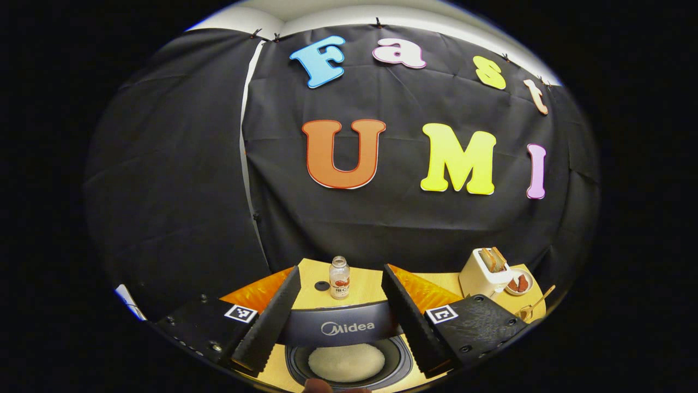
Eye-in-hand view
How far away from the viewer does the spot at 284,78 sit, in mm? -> about 567mm
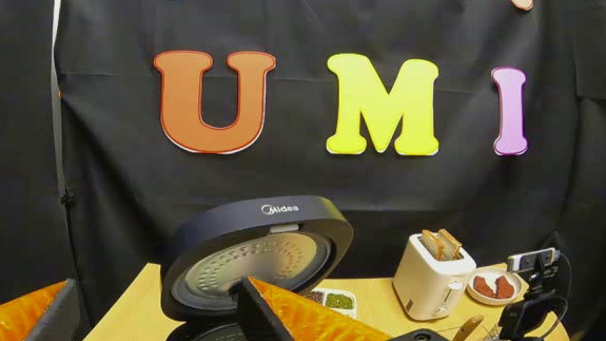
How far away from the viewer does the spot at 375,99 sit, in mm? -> about 910mm
